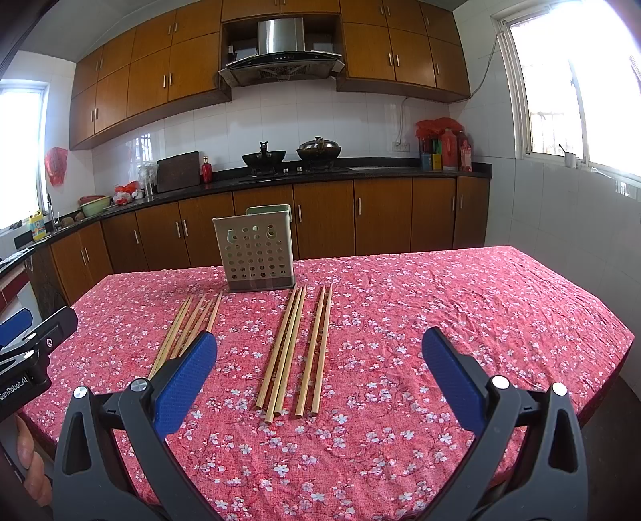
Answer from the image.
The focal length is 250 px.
distance camera to the point at x=462, y=245 (centimeters):
176
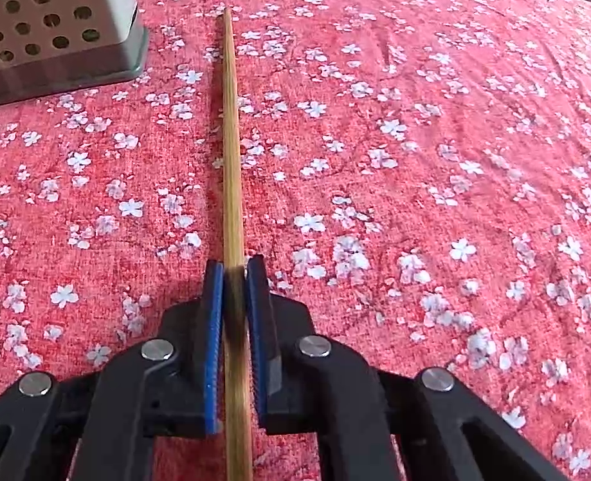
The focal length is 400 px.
distance camera to the point at x=505, y=177 (centimeters):
16
